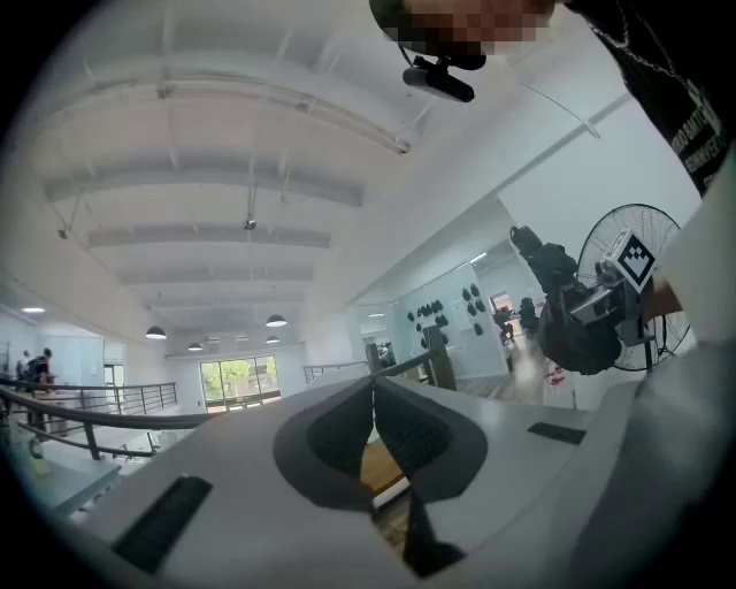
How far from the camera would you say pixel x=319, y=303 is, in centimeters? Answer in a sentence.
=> From the viewpoint of this photo, pixel x=319, y=303 is 440.7 cm away.
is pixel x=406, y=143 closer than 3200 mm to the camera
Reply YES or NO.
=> YES.
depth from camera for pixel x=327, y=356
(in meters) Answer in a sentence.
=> The camera sees pixel x=327, y=356 at a depth of 4.713 m.
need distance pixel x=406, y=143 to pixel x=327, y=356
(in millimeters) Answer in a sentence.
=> Measured in 3D, the distance from pixel x=406, y=143 to pixel x=327, y=356 is 4966 mm.
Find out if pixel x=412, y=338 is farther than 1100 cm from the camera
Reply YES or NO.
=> NO.
